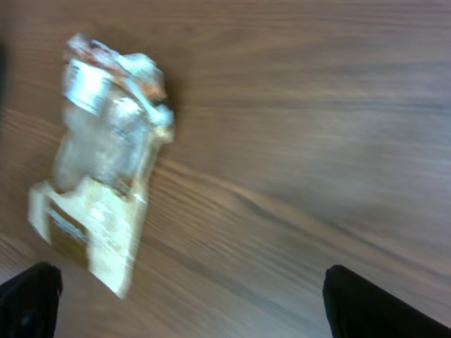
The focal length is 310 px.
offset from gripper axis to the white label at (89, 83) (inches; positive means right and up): [-4, 1]
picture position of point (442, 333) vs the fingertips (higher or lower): lower
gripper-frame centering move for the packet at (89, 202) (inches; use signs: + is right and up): [-4, -3]
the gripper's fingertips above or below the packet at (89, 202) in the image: below
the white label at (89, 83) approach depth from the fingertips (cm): 22
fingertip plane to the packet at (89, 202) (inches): 7
